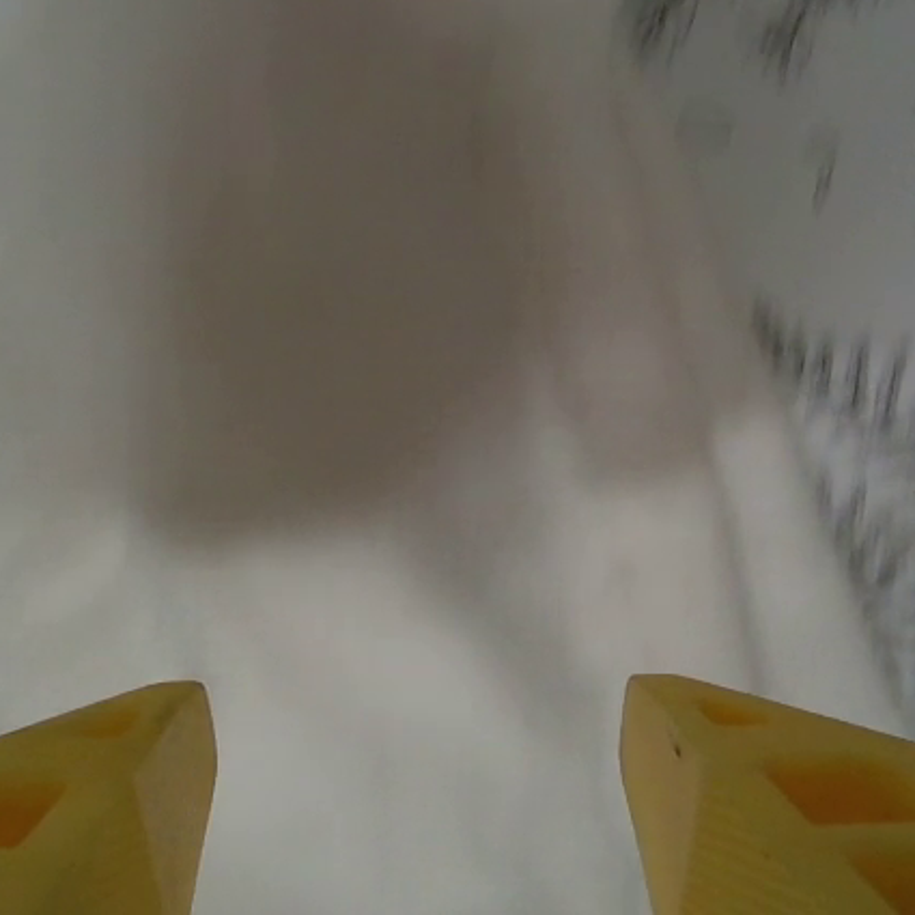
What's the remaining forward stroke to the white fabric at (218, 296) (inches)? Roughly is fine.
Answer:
That'd be 2 in.
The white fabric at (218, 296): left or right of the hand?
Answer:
Left, that's it.
